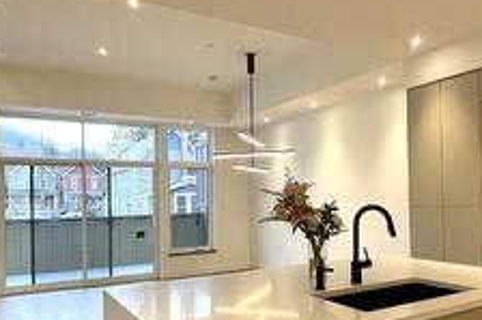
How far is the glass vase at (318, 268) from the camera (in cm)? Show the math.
Edges: (317, 239), (317, 291)
True size ~ 24.8 cm
Size in pixels = 291 - 239 = 52 px
Focal length ~ 460 px
Depth = focal length * true size / size in pixels = 460 * 24.8 / 52 = 219.4 cm
